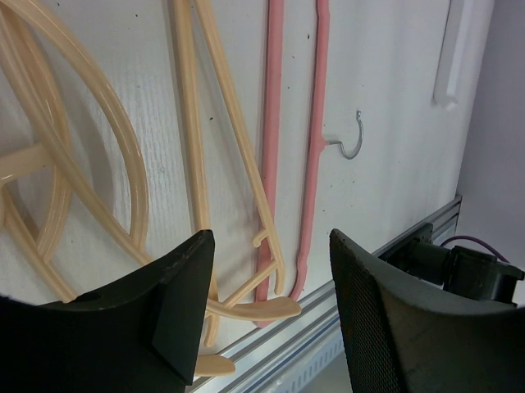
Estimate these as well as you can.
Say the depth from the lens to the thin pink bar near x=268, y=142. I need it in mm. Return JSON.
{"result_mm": 253}

